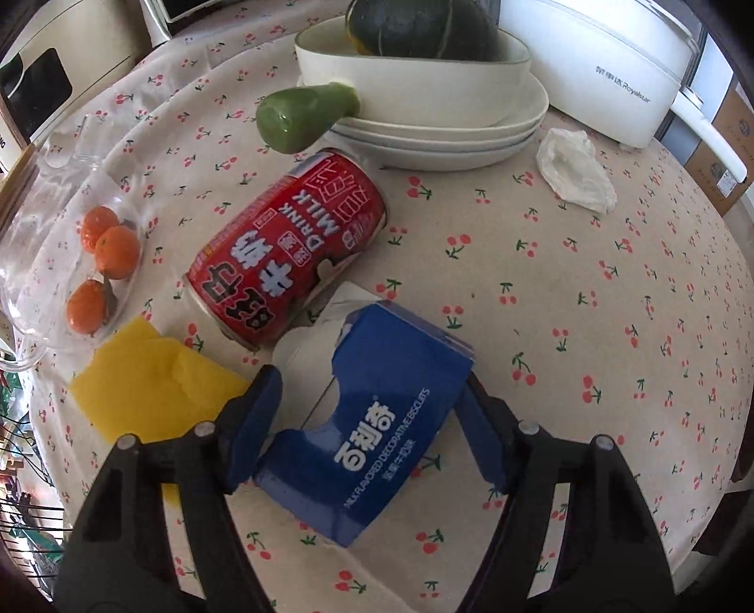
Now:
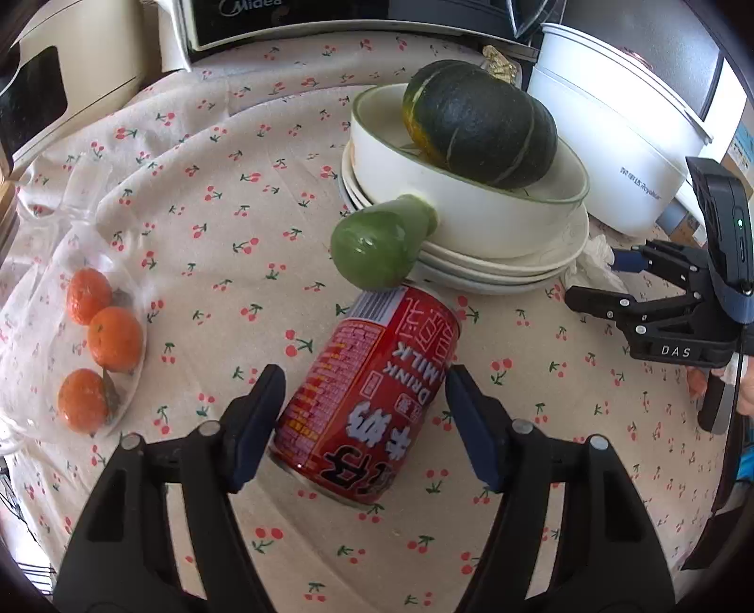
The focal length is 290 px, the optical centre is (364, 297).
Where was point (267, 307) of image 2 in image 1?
[236, 203]
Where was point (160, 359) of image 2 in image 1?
[151, 262]
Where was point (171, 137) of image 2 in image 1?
[163, 94]
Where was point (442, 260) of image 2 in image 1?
[374, 133]
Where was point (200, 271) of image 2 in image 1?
[188, 189]
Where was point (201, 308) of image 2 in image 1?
[185, 216]
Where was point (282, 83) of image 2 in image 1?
[252, 34]
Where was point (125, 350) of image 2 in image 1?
[122, 257]
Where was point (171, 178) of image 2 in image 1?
[166, 125]
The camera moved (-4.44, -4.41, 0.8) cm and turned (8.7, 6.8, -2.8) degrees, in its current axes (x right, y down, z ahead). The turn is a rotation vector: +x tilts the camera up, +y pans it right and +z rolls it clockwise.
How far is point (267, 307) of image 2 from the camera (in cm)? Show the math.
In image 1: (236, 203)
Lens distortion: too large to triangulate
Depth ≈ 15.6 cm
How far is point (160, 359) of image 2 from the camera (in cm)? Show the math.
In image 1: (151, 262)
Lens distortion: too large to triangulate
Depth ≈ 13.4 cm
